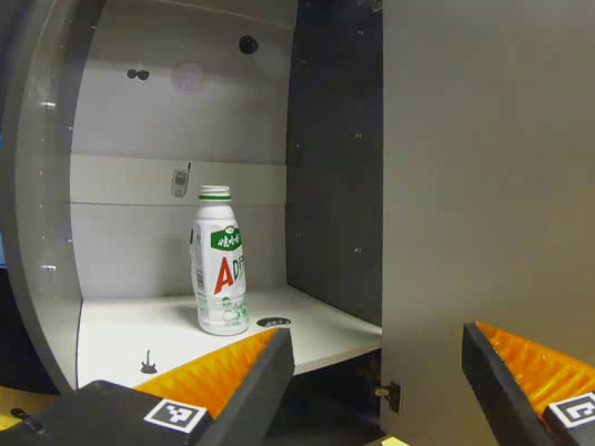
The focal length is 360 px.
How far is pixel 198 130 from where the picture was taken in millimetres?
537

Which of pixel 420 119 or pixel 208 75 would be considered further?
pixel 208 75

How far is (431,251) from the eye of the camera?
32.8 centimetres

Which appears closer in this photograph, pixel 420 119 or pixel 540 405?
pixel 540 405

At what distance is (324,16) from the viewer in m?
0.480

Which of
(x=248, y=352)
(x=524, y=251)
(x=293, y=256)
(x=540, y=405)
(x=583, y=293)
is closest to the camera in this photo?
(x=540, y=405)

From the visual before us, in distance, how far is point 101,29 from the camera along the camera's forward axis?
17.10 inches

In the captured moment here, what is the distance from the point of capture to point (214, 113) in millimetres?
546

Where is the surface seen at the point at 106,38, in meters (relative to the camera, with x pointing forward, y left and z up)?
(0.442, 0.332, 0.307)

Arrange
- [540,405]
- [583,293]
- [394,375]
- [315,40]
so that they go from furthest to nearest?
1. [315,40]
2. [394,375]
3. [583,293]
4. [540,405]

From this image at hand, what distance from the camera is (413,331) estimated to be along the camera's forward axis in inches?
14.16

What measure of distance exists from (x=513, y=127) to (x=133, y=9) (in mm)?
595

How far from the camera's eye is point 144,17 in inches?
18.14

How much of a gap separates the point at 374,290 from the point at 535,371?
34.2cm

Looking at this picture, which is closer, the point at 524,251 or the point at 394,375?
the point at 524,251

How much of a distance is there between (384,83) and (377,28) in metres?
0.095

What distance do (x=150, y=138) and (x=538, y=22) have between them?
528 millimetres

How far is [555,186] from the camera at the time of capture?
0.683 ft

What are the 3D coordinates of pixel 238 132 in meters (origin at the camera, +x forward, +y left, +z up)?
(0.568, 0.103, 0.166)

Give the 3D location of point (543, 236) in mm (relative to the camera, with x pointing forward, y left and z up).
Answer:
(222, -182, -20)

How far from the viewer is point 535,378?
3.51 inches

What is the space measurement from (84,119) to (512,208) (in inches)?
22.29

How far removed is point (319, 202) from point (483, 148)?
295mm
